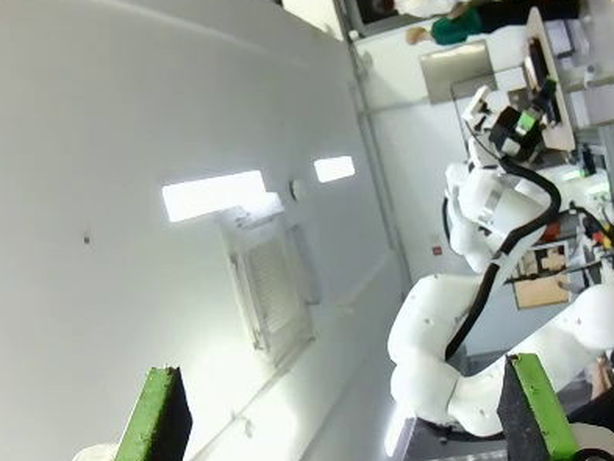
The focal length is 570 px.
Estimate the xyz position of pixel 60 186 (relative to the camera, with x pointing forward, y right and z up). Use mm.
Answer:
(1954, -902, 160)

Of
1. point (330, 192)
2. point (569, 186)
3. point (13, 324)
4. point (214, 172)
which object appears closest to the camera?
point (13, 324)

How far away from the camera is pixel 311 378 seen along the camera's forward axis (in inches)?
127.79

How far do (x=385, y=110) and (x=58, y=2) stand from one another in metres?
3.750

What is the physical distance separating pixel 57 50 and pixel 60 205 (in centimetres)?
64.6

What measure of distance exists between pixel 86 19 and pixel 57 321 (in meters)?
1.310

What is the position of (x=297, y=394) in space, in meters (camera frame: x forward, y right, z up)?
(3.058, -0.052, -0.902)

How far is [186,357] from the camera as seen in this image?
236.7cm

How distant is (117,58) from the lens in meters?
2.402

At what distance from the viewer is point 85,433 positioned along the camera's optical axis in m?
1.782

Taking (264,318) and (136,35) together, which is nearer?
(136,35)

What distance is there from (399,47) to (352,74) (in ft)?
1.727

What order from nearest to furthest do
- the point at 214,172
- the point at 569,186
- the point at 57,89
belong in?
1. the point at 57,89
2. the point at 569,186
3. the point at 214,172

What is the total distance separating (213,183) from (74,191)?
91.0cm

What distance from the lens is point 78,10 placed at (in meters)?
2.220

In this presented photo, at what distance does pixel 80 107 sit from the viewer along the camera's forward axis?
2123 millimetres

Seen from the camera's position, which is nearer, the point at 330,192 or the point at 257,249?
the point at 257,249

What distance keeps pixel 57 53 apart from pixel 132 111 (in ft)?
1.506

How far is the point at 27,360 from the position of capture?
5.425ft

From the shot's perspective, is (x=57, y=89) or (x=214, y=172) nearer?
(x=57, y=89)

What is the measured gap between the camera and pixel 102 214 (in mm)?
2129

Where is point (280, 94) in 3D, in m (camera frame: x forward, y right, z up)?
(3.868, -0.183, 0.937)

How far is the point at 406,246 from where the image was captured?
5.547 m
